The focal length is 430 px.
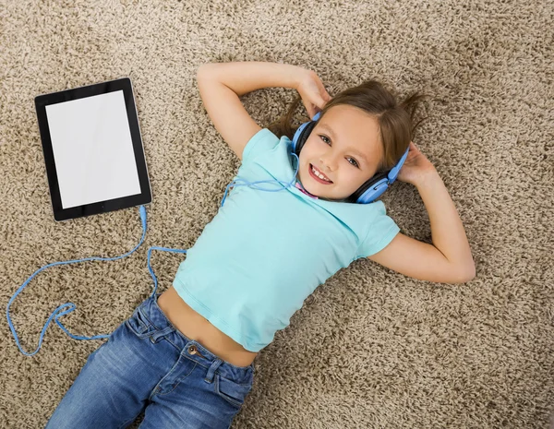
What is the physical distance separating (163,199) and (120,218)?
4.5 inches

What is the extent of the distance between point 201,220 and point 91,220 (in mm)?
268

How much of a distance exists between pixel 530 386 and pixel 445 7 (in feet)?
2.94

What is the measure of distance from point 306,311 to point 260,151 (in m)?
0.39

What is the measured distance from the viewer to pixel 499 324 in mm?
986

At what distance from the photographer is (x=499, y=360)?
3.22ft

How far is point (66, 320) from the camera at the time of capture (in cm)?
103

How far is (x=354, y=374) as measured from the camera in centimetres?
100

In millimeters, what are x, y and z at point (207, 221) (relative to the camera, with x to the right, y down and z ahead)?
(-169, 18, 1040)

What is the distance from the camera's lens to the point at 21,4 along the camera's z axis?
1.07m

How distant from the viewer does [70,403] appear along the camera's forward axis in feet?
2.80

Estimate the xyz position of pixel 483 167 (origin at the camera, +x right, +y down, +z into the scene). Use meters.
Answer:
(0.48, -0.11, 0.99)

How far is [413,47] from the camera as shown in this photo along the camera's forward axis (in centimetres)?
101

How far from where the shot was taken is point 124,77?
104 cm

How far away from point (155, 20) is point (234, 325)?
0.76 metres

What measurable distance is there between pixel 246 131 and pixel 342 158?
9.7 inches

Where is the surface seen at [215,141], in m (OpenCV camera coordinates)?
(-0.15, -0.18, 1.04)

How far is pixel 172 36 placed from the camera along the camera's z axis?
1050 mm
